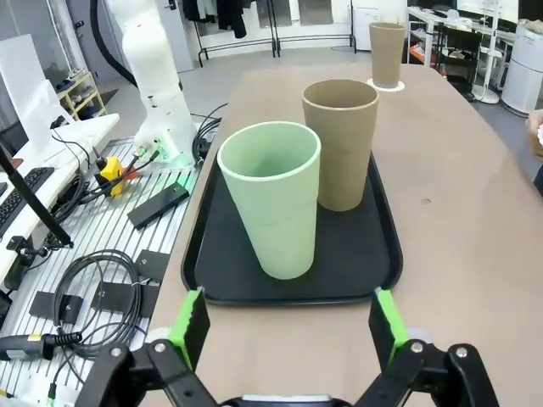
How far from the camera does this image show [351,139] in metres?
0.312

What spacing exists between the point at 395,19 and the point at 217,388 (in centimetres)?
440.2

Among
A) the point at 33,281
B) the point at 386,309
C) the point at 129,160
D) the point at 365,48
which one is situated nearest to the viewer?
the point at 386,309

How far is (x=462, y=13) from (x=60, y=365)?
3.560 meters

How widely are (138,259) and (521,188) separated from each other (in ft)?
2.384

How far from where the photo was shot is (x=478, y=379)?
6.6 cm

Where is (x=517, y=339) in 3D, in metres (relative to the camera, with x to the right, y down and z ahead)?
(0.274, 0.141, 0.239)

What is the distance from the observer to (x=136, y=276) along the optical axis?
52.4 centimetres

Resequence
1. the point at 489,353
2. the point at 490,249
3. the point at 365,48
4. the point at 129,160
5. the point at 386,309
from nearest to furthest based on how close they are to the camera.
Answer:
the point at 386,309, the point at 489,353, the point at 490,249, the point at 129,160, the point at 365,48

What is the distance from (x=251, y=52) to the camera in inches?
150.95

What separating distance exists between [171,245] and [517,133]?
2768 millimetres

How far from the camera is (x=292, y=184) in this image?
23.0 centimetres

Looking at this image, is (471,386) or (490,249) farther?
(490,249)

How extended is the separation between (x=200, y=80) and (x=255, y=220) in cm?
354.0

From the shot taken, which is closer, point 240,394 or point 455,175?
point 240,394

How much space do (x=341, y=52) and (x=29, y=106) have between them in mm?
3719

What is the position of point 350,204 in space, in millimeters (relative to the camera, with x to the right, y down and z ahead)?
(103, -12, 396)

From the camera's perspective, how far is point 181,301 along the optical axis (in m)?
0.339

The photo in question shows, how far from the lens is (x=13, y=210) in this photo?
658 millimetres

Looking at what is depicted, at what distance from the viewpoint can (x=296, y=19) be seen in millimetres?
3441

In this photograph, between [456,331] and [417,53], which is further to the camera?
[417,53]

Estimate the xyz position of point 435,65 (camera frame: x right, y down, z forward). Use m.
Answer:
(1.552, -1.413, 2.377)

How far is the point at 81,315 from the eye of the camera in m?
0.494
